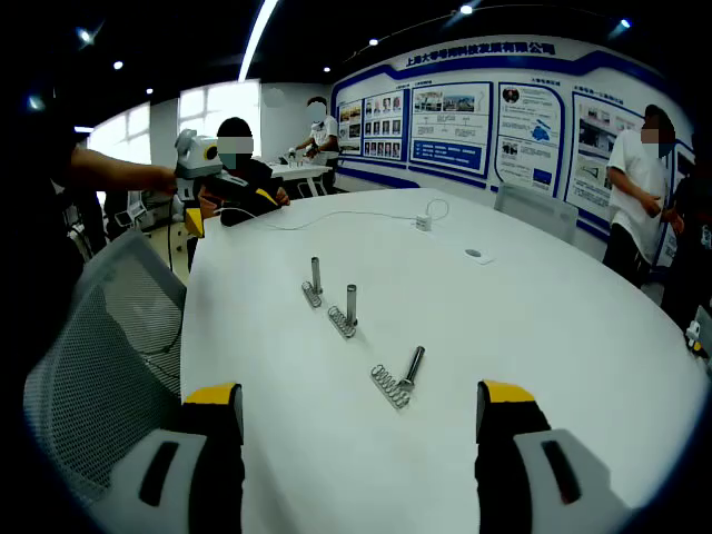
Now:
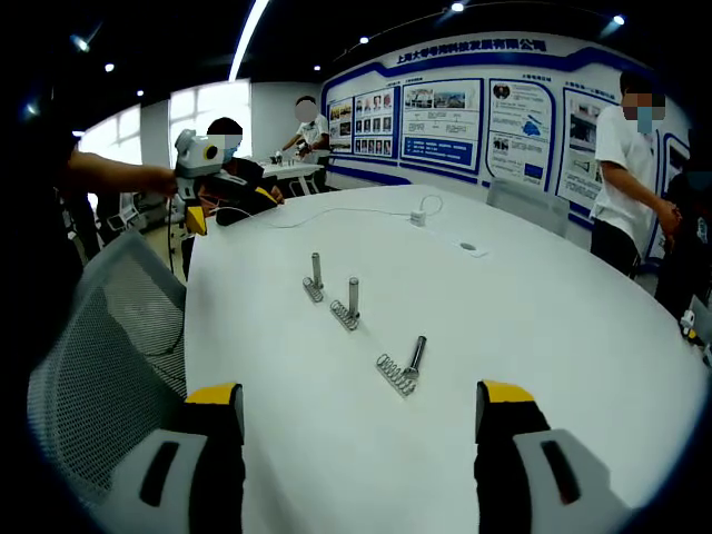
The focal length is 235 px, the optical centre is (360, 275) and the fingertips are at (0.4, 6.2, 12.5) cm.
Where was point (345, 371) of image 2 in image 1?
[339, 379]
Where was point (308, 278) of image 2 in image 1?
[308, 283]
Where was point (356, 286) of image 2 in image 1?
[354, 292]
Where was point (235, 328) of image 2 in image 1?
[232, 331]
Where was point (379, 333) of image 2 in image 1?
[377, 340]
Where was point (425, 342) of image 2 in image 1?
[423, 352]
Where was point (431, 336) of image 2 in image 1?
[429, 346]
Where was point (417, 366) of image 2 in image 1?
[413, 377]
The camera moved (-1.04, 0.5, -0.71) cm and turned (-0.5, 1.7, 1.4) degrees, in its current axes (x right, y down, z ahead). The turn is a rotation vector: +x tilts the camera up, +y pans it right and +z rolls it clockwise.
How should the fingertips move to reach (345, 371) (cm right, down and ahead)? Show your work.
Same point in image 1: (339, 379)
Lens distortion: too large to triangulate
Depth by eye: about 23.6 cm
Right of the camera: about -1.6 cm
Down from the camera: about 10.3 cm
Offset = (right, down, depth) - fingertips = (-1.6, 10.3, 23.6) - (0.4, 6.2, 12.5) = (-2.0, 4.1, 11.1) cm
Would the fingertips close on that exact spot? no
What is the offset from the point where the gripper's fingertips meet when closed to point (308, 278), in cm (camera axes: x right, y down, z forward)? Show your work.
Same point in image 1: (308, 283)
Lens distortion: small
Corrected for the turn = (308, 283) rotated by (0.5, -1.7, -1.4) degrees = (301, 282)
Shift in x = 301 - 308 = -7 px, too small to triangulate
Depth by eye: about 37.2 cm
Right of the camera = (x - centre x) * depth / focal length = (308 - 360) * 37.2 / 235 = -8.2 cm
Down from the camera = (y - centre y) * depth / focal length = (278 - 275) * 37.2 / 235 = 0.5 cm
Offset = (right, down, depth) - fingertips = (-8.2, 0.5, 37.2) - (0.4, 6.2, 12.5) = (-8.6, -5.7, 24.7) cm
Would the fingertips close on that exact spot? no
